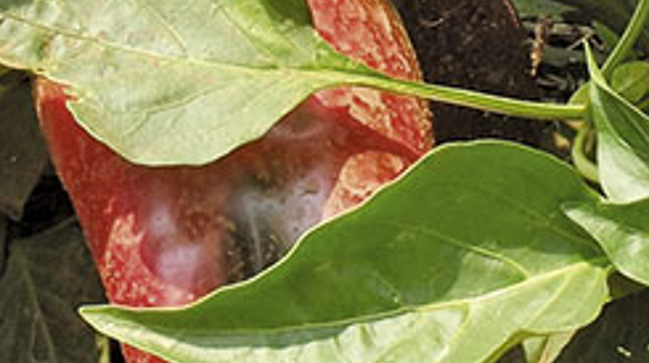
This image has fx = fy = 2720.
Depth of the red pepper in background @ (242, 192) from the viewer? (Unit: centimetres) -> Somewhere near 59.0 centimeters.
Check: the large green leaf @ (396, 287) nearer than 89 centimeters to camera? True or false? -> True.
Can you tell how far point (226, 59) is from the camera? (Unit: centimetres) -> It's roughly 56.9 centimeters from the lens.
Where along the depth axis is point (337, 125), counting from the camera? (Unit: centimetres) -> Estimated at 59.5 centimeters.
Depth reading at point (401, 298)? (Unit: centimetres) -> Around 52.7 centimeters.
